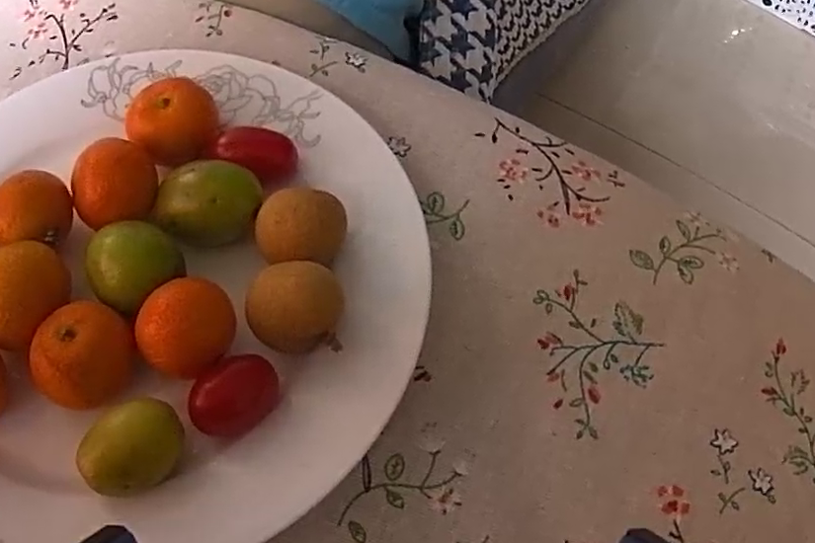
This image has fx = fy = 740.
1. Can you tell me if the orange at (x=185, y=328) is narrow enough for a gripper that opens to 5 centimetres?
yes
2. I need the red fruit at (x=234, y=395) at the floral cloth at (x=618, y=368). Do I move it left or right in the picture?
right
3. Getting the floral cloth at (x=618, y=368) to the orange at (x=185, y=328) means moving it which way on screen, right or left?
left
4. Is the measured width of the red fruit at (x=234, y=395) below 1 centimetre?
no
